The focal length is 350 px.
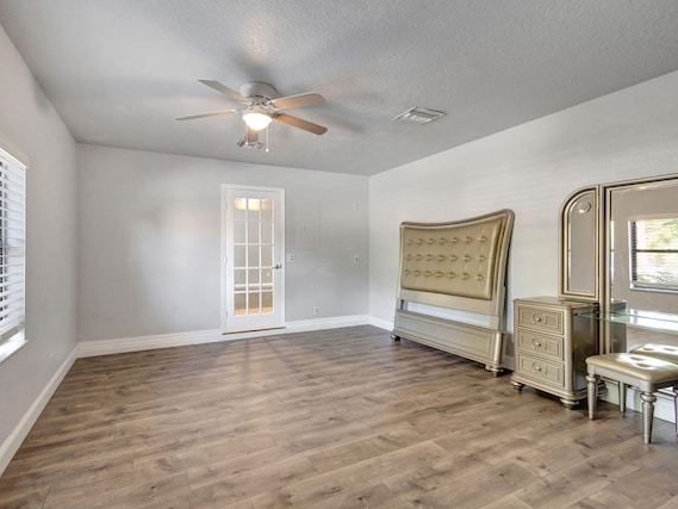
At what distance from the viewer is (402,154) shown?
4.60 meters

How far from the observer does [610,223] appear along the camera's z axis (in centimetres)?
293

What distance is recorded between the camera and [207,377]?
3.35m

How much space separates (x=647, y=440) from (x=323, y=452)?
6.87 feet

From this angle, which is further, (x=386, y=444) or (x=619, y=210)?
(x=619, y=210)

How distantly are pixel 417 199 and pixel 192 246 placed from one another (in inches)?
124

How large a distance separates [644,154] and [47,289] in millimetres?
4829

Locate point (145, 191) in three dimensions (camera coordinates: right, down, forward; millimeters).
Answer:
(-2454, -799, 4276)

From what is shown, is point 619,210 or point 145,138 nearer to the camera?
point 619,210

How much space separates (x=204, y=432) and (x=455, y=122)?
3.46 meters

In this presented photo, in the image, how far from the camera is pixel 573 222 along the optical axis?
10.4ft

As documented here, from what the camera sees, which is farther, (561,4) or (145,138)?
(145,138)

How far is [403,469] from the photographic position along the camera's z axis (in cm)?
199

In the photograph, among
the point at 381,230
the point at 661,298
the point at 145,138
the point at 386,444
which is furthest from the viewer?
the point at 381,230

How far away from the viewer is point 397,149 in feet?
14.4

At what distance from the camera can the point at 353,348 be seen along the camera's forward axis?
4.42m

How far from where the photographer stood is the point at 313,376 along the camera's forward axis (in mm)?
3435

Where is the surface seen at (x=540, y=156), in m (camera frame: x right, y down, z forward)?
(1.93, -0.94, 3.43)

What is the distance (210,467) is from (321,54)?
2.60 metres

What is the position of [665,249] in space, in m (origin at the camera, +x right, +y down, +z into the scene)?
(2.39, -0.03, 2.66)

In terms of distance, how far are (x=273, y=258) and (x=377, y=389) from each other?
8.74ft

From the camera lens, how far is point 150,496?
1701mm

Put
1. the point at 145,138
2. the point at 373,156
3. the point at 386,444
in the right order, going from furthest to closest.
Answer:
the point at 373,156 > the point at 145,138 > the point at 386,444
